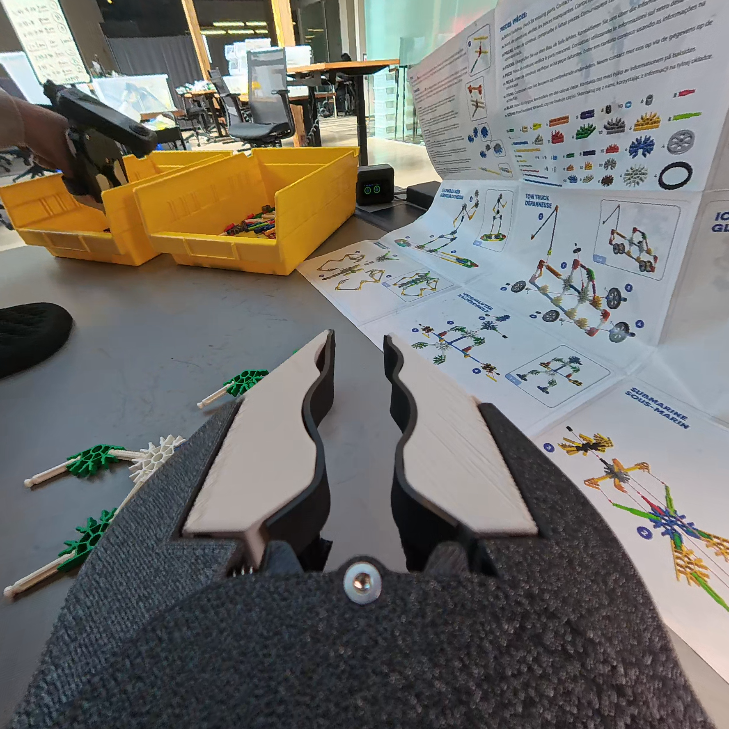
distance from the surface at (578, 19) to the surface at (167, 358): 42.0 centimeters.
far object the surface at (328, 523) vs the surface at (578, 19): The surface at (578, 19).
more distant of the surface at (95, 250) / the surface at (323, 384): The surface at (95, 250).
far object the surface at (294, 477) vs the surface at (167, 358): The surface at (167, 358).
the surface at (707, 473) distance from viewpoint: 20.0 centimeters.
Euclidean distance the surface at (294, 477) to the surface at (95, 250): 59.0 centimeters.
